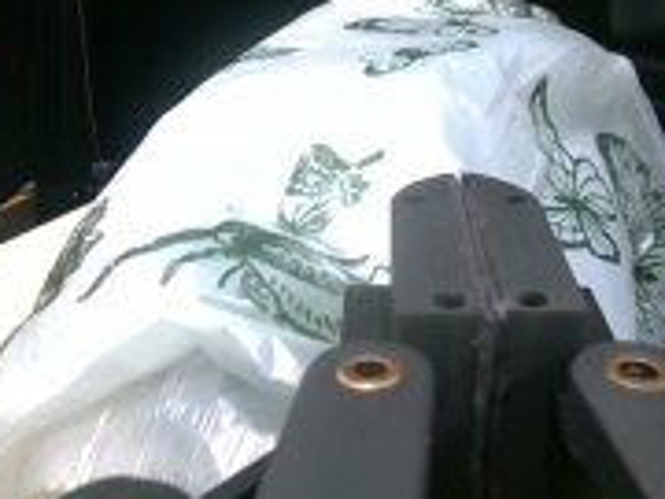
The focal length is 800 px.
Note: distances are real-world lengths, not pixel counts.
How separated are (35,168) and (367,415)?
5.426 feet

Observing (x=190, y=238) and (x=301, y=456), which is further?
(x=190, y=238)

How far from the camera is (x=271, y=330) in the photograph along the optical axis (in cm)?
10.6

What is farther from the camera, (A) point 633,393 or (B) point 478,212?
(B) point 478,212

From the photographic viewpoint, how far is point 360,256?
0.116 m

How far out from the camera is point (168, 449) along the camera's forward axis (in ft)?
0.327

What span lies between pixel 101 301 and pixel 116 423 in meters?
0.021

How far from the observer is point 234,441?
9.9cm

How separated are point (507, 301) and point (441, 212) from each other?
2.7cm

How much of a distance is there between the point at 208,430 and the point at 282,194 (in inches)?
1.72

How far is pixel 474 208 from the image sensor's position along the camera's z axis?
0.107 m

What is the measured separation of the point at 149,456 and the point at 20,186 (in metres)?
1.620

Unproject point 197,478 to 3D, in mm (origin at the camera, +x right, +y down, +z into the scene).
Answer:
(-16, 27, 97)

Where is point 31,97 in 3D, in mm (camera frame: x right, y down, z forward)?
(-563, -286, 1515)

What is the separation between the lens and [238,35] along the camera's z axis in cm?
143.9

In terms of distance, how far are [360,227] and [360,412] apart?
2.27 inches

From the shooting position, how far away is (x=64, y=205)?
65.02 inches

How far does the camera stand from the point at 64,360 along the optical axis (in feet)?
0.359

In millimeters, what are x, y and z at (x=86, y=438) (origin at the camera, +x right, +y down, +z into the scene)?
(-30, 23, 103)

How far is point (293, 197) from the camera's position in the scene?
12.9 cm
